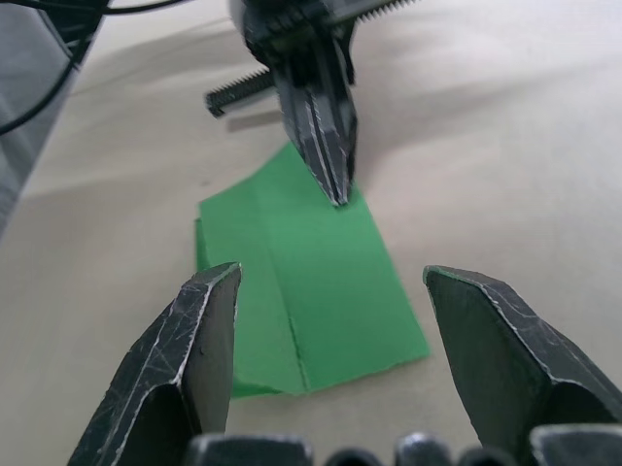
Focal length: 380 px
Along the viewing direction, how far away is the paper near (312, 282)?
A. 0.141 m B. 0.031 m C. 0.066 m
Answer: A
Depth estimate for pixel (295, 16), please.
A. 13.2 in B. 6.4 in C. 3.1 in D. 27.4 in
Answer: B
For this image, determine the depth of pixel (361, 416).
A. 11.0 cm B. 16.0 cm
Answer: A
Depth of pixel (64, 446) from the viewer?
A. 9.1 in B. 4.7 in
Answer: B
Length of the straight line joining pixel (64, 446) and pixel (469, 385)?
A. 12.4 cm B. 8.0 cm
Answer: A
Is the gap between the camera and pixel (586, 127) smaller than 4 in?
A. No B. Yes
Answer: A
